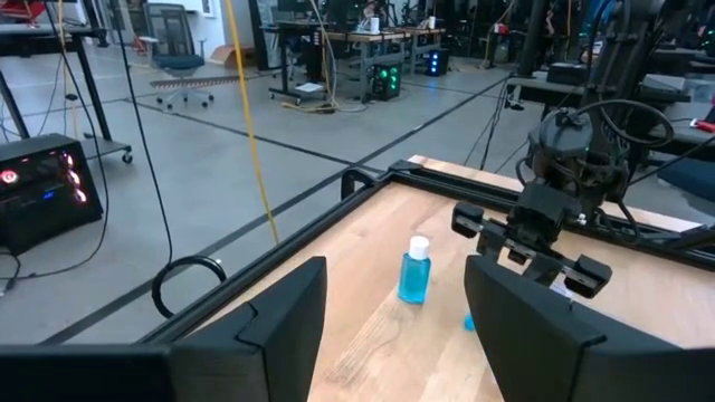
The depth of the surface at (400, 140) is 3692 mm.
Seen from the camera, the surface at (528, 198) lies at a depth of 392 mm.
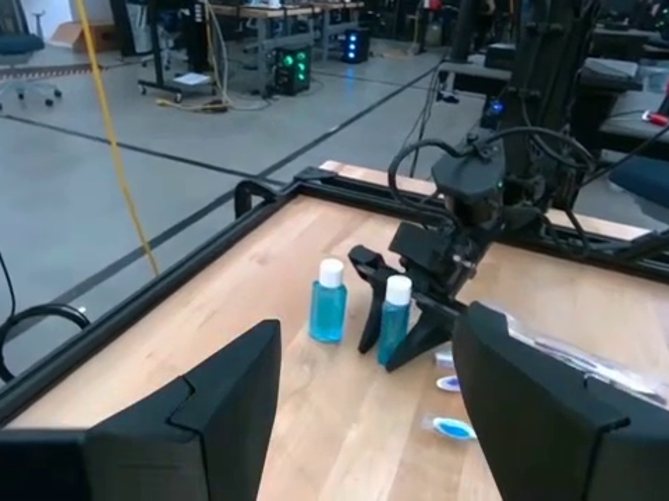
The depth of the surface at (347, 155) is 3518 mm.
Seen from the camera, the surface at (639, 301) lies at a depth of 578 mm.
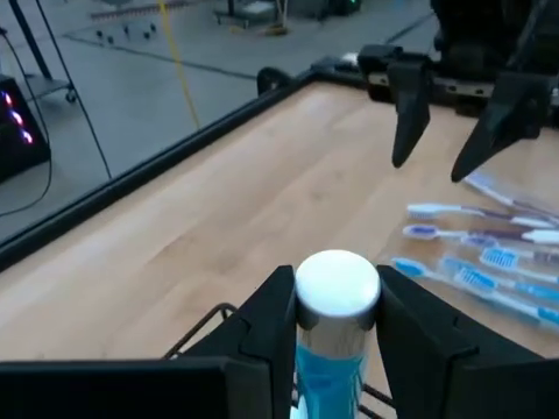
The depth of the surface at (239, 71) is 3384 mm.
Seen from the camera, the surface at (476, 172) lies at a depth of 443 mm.
